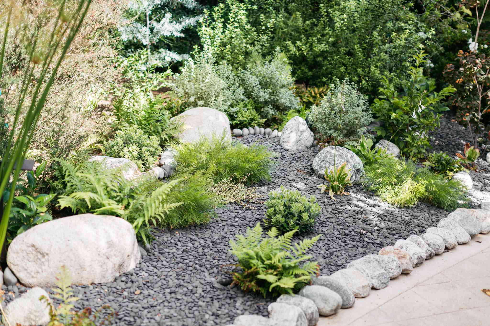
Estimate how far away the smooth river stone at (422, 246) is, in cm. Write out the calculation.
Edge pixels: (410, 235), (432, 257)
True size ~ 31.3 cm
Apparent size = sqrt((432 - 410)**2 + (257 - 235)**2) = 31 px
Focal length ~ 400 px
Depth = focal length * true size / apparent size = 400 * 31.3 / 31 = 403.9 cm
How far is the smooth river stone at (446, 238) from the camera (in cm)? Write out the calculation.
Edge pixels: (430, 227), (454, 248)
True size ~ 34.3 cm
Apparent size = sqrt((454 - 430)**2 + (248 - 227)**2) = 32 px
Depth = focal length * true size / apparent size = 400 * 34.3 / 32 = 428.7 cm
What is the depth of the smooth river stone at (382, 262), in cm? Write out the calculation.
Edge pixels: (368, 254), (398, 276)
True size ~ 33.8 cm
Apparent size = sqrt((398 - 368)**2 + (276 - 254)**2) = 37 px
Depth = focal length * true size / apparent size = 400 * 33.8 / 37 = 365.4 cm
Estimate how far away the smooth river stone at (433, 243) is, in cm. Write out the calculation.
Edge pixels: (425, 232), (442, 253)
True size ~ 27.1 cm
Apparent size = sqrt((442 - 425)**2 + (253 - 232)**2) = 27 px
Depth = focal length * true size / apparent size = 400 * 27.1 / 27 = 401.5 cm
